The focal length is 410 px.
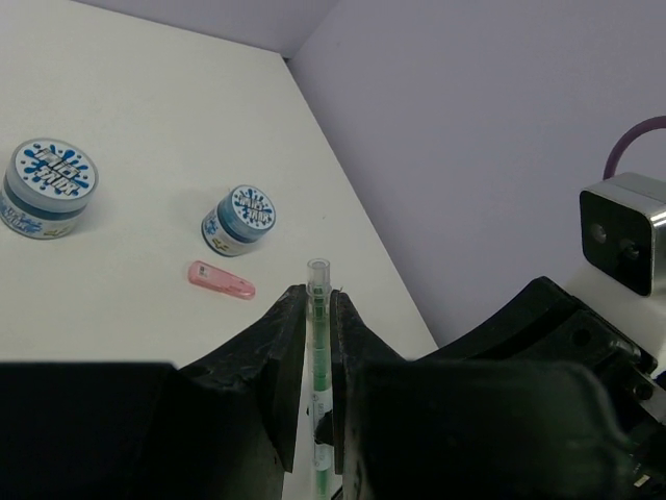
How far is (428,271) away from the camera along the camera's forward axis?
77.7cm

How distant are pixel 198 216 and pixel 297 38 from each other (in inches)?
19.69

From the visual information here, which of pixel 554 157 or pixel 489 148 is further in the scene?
pixel 489 148

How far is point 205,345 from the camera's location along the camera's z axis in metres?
0.440

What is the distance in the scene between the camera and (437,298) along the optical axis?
0.778 meters

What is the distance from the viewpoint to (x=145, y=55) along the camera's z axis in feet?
1.866

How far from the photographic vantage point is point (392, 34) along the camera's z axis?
726 millimetres

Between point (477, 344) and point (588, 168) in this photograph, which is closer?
point (477, 344)

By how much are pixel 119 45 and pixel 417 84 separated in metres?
0.472

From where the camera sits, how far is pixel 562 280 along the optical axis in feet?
2.117

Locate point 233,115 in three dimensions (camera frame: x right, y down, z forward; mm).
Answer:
(-157, -218, 642)

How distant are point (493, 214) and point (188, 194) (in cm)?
48.4

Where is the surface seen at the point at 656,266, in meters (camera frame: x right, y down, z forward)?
(0.127, 0.005, 0.159)

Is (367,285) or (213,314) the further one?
(367,285)

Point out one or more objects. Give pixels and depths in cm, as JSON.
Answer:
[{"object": "smaller-looking pot", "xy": [238, 219], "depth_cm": 46.1}, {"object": "pink cap", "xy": [221, 280], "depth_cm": 47.7}]

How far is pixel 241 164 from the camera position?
607mm

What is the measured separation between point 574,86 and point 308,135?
1.427ft

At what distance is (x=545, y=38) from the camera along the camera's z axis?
1.950 feet
